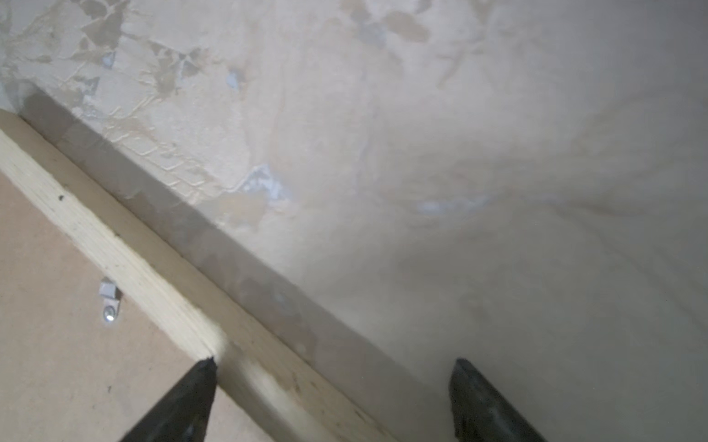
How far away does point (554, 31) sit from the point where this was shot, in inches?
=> 4.2
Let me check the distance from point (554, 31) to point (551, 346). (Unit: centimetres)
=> 9.6
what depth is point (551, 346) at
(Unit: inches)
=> 3.9
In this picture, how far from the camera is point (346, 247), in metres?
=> 0.114
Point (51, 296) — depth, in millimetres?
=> 139
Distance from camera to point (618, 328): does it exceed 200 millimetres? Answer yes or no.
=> No.
